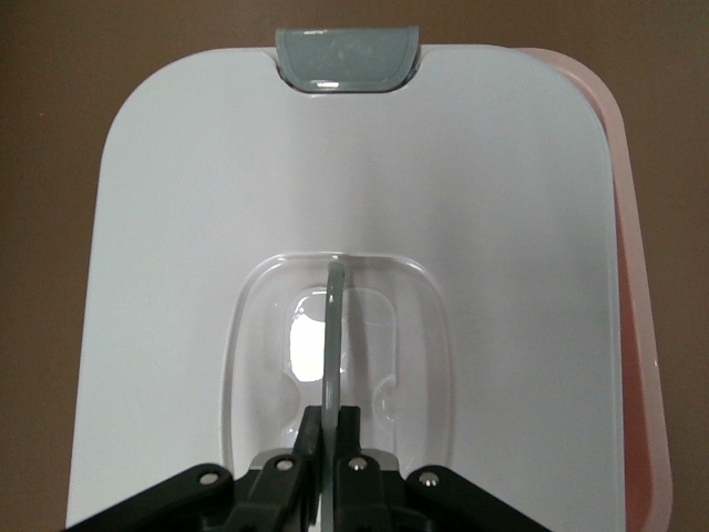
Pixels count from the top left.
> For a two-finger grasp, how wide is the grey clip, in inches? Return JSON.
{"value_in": 1.0}
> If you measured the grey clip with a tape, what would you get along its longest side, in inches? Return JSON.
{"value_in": 2.3}
